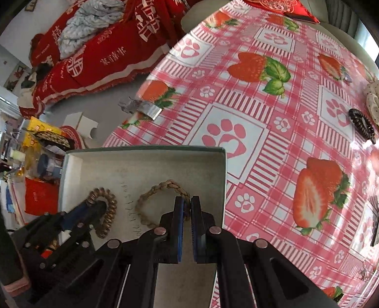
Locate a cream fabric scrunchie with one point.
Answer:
(375, 101)

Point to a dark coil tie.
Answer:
[361,123]

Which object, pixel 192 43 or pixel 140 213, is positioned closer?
pixel 140 213

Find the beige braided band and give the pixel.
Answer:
[152,195]

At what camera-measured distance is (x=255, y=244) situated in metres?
0.062

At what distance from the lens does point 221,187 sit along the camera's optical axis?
0.428 feet

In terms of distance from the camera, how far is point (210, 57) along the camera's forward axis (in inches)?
7.77

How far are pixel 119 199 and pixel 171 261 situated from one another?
0.388ft

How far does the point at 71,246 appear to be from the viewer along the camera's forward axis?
0.259 ft

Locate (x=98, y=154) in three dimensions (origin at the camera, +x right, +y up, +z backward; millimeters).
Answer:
(-107, 1, -155)

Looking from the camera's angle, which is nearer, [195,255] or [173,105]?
[195,255]

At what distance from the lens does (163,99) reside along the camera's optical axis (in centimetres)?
19.5

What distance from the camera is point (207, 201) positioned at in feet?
0.426

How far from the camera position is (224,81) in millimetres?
176

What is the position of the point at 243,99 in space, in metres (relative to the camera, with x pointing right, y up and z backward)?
(0.064, 0.064, -0.161)

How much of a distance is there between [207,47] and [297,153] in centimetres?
21.1

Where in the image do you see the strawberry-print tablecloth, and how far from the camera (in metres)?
(275, 107), 0.149 metres

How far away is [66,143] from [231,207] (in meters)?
0.650

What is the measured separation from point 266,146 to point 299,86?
112mm

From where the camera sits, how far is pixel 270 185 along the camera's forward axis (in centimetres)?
12.8

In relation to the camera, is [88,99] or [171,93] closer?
[171,93]
